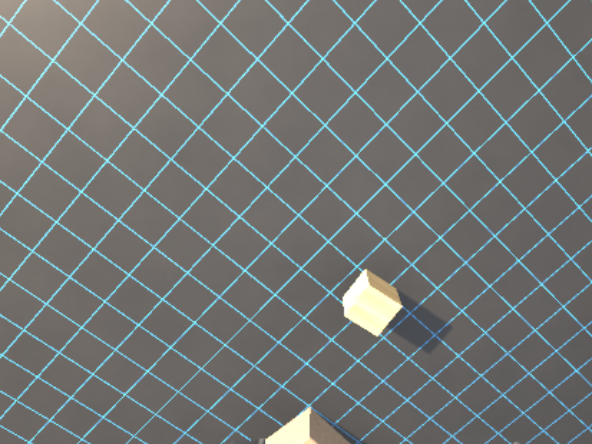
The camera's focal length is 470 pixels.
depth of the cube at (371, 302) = 283mm.
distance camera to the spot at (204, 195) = 296mm.
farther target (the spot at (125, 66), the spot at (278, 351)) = The spot at (278, 351).
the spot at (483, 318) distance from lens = 311mm.
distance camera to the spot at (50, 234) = 308mm.
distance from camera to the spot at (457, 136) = 276mm.
